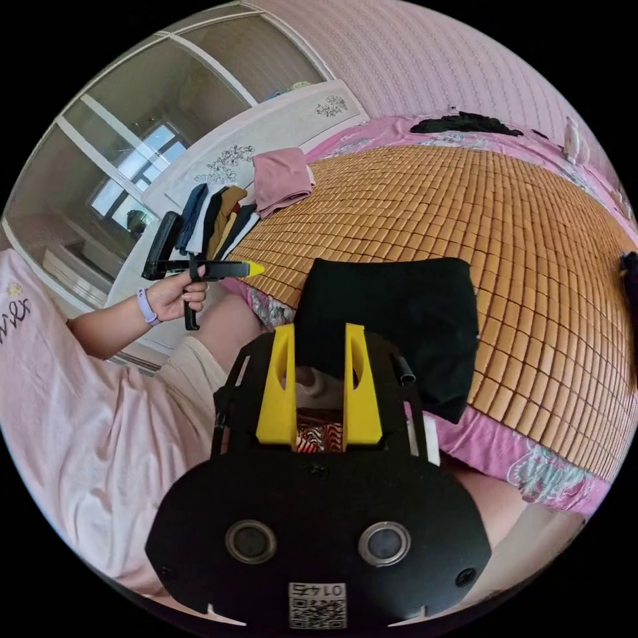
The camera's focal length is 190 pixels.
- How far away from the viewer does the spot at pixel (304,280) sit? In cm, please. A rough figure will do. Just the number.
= 38
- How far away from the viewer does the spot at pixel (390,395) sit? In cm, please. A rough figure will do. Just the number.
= 7
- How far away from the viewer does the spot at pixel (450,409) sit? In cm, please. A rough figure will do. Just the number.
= 17
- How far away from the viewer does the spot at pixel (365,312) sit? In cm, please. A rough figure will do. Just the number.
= 27
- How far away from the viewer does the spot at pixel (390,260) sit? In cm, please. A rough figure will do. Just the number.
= 30
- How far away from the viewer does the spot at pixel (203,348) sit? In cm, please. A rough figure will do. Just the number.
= 34
